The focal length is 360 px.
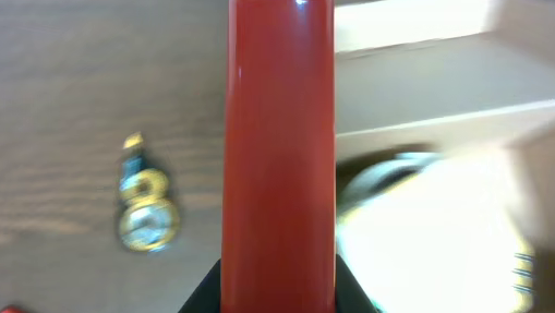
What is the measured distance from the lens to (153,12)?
33.4 cm

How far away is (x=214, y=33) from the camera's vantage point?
12.94 inches

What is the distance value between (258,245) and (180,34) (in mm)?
309

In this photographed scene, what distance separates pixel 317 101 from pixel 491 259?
0.177 meters

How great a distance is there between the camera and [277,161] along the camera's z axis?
0.063m

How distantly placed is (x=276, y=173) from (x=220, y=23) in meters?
0.302

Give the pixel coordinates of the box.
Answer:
(433, 64)

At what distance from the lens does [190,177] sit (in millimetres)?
293

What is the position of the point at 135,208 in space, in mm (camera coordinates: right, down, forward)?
(-110, 40, 272)

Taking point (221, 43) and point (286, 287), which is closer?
point (286, 287)

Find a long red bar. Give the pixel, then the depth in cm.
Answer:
(280, 152), 6.4 cm

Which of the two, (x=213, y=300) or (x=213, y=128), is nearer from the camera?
(x=213, y=300)

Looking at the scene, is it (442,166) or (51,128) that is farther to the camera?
(51,128)

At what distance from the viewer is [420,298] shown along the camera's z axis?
0.185 meters

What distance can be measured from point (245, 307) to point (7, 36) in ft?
1.277

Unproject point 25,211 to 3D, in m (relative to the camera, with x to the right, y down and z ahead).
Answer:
(-0.206, 0.045, 0.284)

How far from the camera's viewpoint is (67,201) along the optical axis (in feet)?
0.940

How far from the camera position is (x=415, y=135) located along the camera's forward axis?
20.5cm

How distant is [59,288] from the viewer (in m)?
0.269
